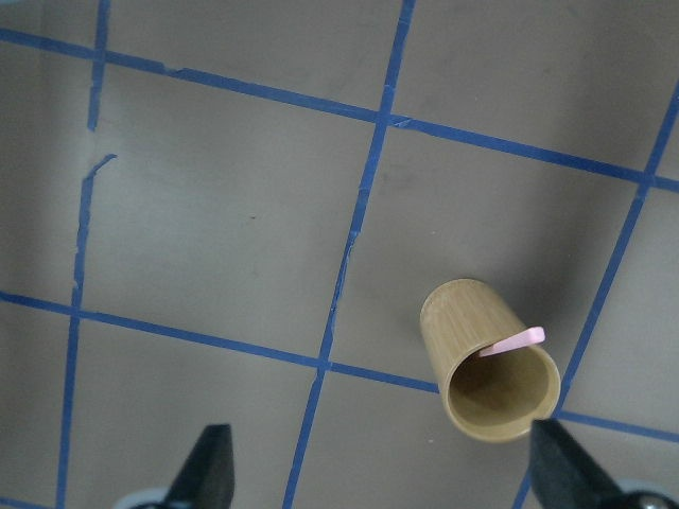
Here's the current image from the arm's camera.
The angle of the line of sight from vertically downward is 16°.
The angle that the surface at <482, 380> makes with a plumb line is 5°.
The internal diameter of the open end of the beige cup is 2.9 in.
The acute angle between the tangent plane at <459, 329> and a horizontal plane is 89°.
